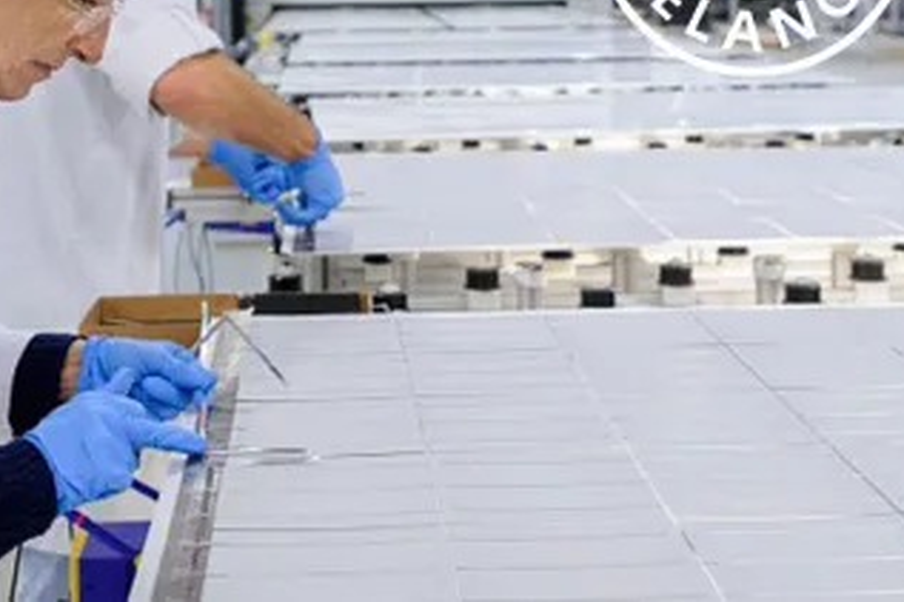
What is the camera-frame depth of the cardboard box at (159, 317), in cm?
201.6
